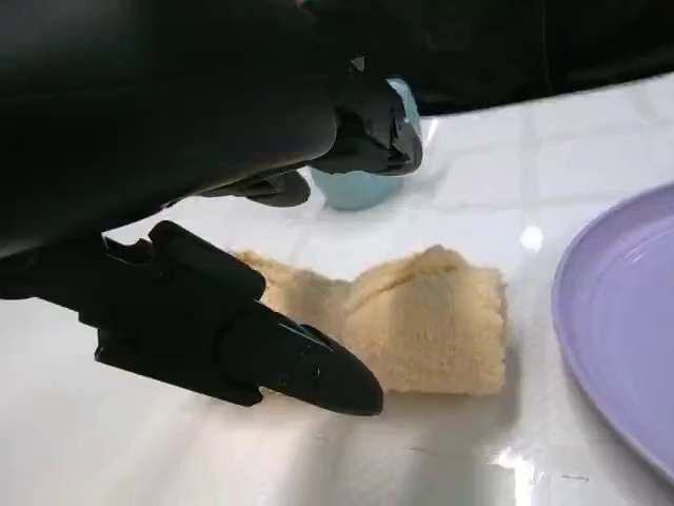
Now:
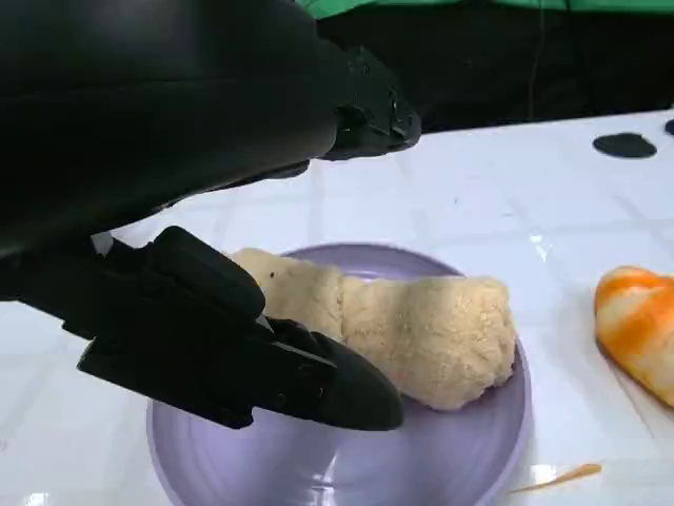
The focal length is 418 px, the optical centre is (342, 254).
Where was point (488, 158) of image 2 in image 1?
out of view
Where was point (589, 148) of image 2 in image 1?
out of view
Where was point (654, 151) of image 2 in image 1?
out of view
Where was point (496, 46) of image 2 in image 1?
out of view
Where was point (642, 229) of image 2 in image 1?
out of view
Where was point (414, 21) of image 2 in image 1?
out of view
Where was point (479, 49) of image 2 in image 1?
out of view
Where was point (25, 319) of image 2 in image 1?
[341, 256]
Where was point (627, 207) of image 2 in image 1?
out of view
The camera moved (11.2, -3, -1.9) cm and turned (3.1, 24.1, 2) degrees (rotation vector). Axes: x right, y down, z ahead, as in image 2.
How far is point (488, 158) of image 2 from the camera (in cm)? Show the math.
Same point in image 1: out of view, so can't triangulate
Depth by eye ≈ 43.8 cm
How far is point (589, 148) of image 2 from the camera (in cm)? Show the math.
Same point in image 1: out of view, so can't triangulate
Depth by eye ≈ 43.0 cm
